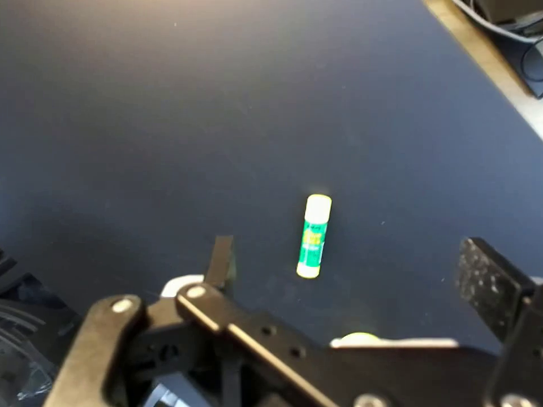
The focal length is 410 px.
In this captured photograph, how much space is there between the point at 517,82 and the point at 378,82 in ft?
3.059

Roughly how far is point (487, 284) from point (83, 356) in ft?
0.404

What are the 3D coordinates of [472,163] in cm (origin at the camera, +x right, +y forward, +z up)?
(25.6, 52.9, 5.1)

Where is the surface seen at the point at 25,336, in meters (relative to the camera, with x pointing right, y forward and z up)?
(-0.495, 0.833, -0.267)

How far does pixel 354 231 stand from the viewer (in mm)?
582

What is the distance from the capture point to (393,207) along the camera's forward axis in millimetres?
563

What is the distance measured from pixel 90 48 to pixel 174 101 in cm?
13.2

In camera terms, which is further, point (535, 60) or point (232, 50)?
point (535, 60)

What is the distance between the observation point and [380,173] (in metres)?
0.551

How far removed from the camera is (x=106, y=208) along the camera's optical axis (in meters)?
0.632

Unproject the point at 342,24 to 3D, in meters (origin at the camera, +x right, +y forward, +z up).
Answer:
(0.085, 0.501, 0.216)

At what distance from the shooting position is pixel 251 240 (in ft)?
2.008

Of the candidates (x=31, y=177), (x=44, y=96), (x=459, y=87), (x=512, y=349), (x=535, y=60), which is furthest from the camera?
(x=535, y=60)

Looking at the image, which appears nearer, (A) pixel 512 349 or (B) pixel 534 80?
(A) pixel 512 349

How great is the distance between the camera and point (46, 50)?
569 millimetres

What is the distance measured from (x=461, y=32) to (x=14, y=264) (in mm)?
1346

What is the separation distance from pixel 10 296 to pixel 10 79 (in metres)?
0.540

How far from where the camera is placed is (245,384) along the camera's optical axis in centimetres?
10.0

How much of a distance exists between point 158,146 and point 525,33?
3.377ft

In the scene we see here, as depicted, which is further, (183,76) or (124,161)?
(124,161)

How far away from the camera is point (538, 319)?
3.77 inches

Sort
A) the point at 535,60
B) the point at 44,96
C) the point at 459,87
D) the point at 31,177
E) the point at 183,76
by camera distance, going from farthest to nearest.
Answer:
the point at 535,60 > the point at 31,177 > the point at 44,96 > the point at 183,76 > the point at 459,87

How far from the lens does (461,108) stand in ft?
1.675
